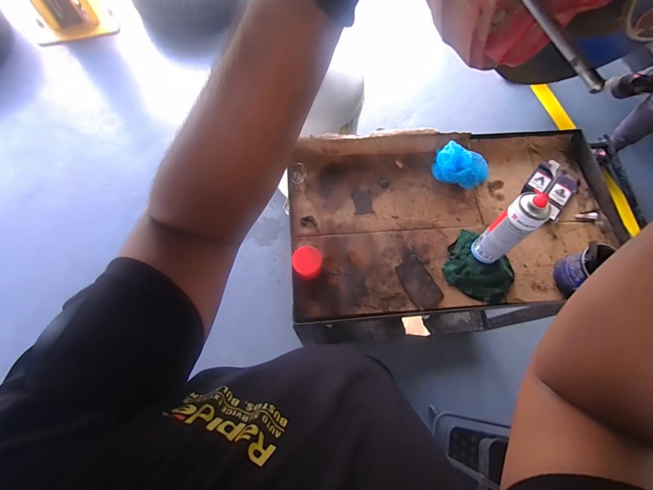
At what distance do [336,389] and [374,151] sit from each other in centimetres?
67.5

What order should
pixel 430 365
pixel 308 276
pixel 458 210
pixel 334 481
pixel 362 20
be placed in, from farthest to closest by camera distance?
pixel 362 20 > pixel 430 365 > pixel 458 210 > pixel 308 276 > pixel 334 481

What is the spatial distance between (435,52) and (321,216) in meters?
1.74

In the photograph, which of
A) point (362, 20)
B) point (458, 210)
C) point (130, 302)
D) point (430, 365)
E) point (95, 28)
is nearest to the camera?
point (130, 302)

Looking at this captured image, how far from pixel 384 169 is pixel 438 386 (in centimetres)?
102.5

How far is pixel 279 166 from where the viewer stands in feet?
0.91

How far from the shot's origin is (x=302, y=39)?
185 millimetres

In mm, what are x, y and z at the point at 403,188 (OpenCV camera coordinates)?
(196, -144, 846)

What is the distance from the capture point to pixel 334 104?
112.8 cm

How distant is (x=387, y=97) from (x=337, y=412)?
1958 mm

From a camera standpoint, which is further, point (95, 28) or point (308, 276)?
point (95, 28)

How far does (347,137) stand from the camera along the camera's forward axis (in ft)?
2.81

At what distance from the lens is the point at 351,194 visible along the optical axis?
84.1cm

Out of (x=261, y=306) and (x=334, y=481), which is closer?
(x=334, y=481)

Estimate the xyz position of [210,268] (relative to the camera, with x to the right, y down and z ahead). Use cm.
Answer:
(-10.3, 2.1, 29.5)

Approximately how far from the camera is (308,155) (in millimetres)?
872

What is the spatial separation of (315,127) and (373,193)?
0.44 m

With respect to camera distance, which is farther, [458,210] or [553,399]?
[458,210]

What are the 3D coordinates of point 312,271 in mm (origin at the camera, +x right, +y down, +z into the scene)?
(-30, 58, 735)

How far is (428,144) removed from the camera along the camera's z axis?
0.89 m

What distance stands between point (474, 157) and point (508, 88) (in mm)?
1667

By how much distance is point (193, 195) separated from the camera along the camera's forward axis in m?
0.26

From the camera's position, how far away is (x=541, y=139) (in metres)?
0.92
